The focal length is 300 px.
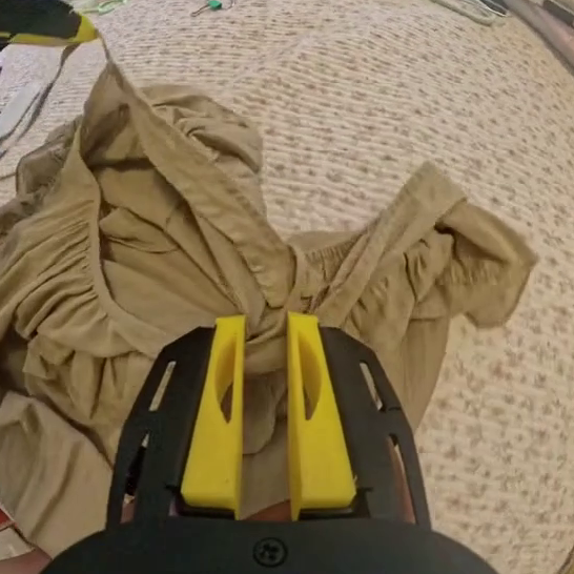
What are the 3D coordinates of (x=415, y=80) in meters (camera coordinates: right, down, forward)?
(0.171, -0.277, 0.325)

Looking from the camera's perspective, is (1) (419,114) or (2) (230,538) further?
(1) (419,114)

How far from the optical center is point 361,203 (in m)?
0.29

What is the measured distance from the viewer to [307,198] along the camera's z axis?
0.957 feet

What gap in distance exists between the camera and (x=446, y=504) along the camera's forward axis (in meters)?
0.21

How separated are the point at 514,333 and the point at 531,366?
4.0cm

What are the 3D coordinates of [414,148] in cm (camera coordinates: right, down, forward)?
(14.2, -15.7, 30.0)

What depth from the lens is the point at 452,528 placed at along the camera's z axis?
0.20 meters

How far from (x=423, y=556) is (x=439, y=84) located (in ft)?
1.54

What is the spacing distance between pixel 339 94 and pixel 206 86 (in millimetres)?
177

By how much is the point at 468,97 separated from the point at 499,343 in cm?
32.1

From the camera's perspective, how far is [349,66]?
333mm

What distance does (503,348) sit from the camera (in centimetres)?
24.3

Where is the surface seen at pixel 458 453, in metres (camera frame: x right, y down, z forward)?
(0.166, 0.150, 0.223)

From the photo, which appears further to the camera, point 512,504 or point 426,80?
point 426,80

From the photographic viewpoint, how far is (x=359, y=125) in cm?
31.2

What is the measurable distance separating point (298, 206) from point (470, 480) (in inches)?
12.58

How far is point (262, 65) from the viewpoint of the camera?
33.9 centimetres

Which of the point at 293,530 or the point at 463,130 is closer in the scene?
the point at 293,530

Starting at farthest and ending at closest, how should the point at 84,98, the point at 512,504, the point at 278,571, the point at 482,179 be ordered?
the point at 84,98 > the point at 482,179 > the point at 512,504 > the point at 278,571

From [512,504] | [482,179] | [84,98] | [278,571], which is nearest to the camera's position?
[278,571]

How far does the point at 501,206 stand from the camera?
0.28 metres

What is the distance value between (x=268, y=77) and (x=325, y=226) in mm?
224
